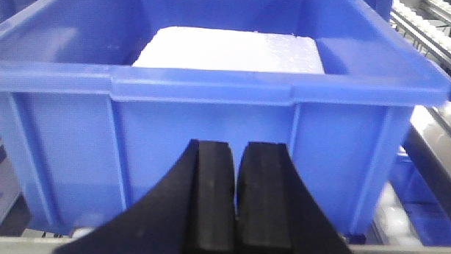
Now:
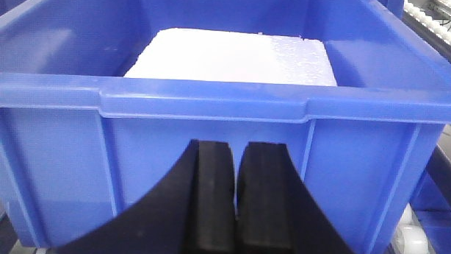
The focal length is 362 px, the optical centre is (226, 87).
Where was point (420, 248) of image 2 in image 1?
[402, 227]
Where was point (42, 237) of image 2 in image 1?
[55, 216]
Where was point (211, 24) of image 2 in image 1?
[209, 23]
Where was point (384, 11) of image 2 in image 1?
[367, 9]
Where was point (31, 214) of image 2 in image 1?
[46, 193]
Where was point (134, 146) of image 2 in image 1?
[140, 129]
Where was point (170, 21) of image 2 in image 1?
[170, 20]
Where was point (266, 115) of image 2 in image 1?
[257, 98]
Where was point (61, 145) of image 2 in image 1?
[74, 128]
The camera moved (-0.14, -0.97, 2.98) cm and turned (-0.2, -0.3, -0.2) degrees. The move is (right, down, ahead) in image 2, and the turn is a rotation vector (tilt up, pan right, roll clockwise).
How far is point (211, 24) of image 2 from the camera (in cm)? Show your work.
Match in image 1: (209, 23)
Lens distortion: small
Without the rotation = (209, 23) rotated by (0.2, 0.3, 0.2) degrees = (211, 22)
Shift in y = 22 - 24 = -2 px, too small to triangulate
Estimated depth ≈ 67.5 cm
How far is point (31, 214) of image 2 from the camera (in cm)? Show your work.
Match in image 1: (46, 193)
Lens distortion: small
Without the rotation = (46, 193) rotated by (0.2, 0.3, 0.2) degrees = (48, 191)
Shift in y = 191 - 214 = -23 px
Pixels from centre = 191 - 87 = 104 px
Depth = (focal length · move down - pixels from centre · move ahead) / shift = (362 · (-0.97) - 104 · 2.98) / (-23) = (-351.14 - 309.92) / (-23) = -661.06 / (-23) = 28.7 cm
